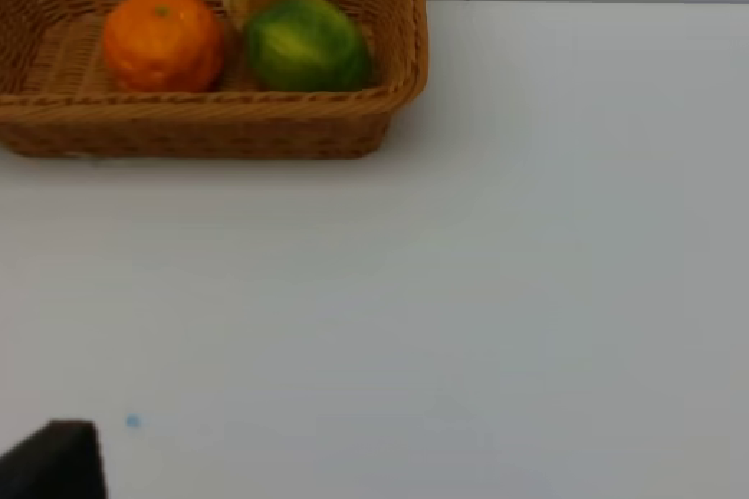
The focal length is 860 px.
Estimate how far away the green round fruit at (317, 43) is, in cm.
52.0
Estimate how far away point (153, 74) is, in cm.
52.3
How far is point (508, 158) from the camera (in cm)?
54.6
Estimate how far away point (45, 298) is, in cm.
47.0
